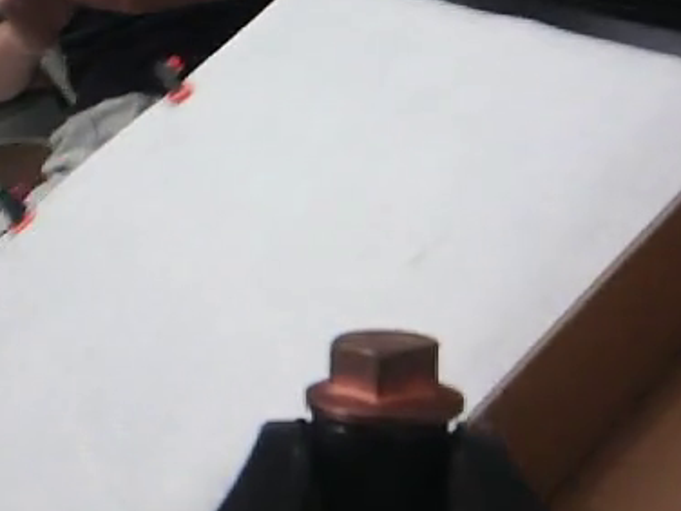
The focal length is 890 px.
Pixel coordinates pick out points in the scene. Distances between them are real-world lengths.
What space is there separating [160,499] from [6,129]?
894 millimetres

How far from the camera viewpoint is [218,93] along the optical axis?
60.0 centimetres

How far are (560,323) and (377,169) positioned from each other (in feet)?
0.684

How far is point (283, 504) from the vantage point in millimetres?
92

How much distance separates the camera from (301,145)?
498mm

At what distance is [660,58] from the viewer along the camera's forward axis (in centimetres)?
39.6

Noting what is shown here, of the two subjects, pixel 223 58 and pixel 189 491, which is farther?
pixel 223 58

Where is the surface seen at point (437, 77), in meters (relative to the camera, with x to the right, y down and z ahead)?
(0.052, -0.096, 0.477)

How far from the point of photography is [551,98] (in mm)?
414

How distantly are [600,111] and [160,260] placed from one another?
0.797ft

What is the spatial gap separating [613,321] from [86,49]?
0.898 m

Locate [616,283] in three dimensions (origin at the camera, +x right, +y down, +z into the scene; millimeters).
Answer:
(80, 8, 254)

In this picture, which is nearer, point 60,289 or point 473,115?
point 473,115

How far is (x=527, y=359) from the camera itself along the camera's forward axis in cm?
24.6

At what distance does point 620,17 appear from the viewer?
0.457 m

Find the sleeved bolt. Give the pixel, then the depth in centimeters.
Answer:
(384,379), 10.6 centimeters

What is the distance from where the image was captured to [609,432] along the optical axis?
27.1 centimetres

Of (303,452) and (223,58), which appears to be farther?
(223,58)
